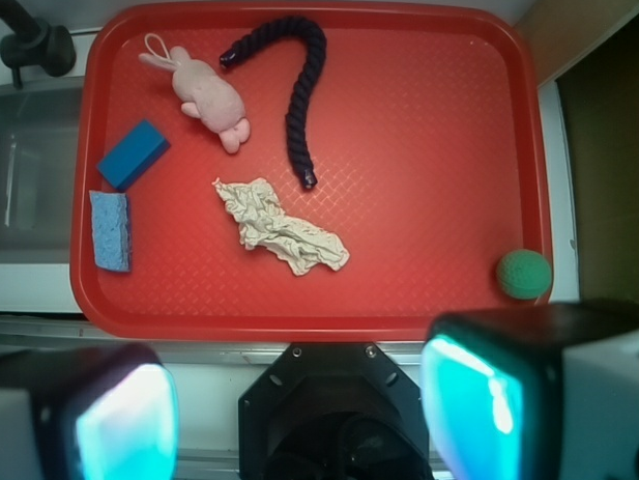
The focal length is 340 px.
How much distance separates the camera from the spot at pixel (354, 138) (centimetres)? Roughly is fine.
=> 31 cm
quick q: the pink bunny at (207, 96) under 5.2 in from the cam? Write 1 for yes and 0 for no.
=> 0
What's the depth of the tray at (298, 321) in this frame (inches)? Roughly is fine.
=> 11 in
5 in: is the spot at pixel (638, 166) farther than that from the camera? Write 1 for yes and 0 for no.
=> 1
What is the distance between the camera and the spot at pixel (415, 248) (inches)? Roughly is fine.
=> 12 in
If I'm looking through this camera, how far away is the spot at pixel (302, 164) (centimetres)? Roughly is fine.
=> 29 cm
